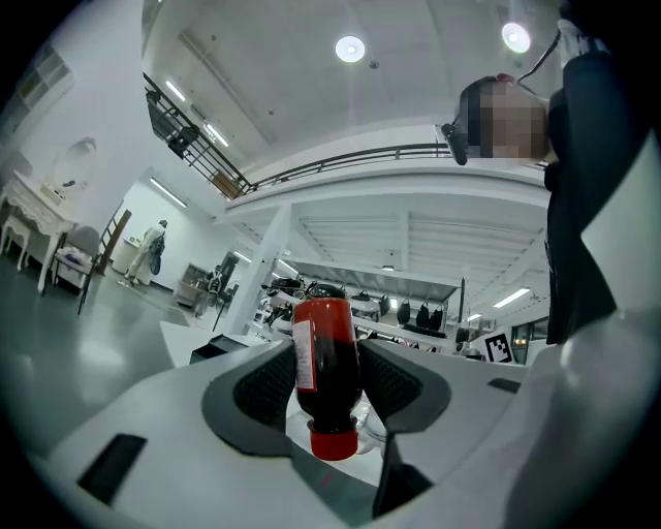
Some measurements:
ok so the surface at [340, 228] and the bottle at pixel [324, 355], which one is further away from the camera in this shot surface at [340, 228]
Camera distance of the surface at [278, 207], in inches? 90.0
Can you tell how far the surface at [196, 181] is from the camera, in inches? 108.2
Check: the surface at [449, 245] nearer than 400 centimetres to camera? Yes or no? yes
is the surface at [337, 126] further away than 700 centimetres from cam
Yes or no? no
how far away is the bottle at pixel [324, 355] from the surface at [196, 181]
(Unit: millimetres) 4553
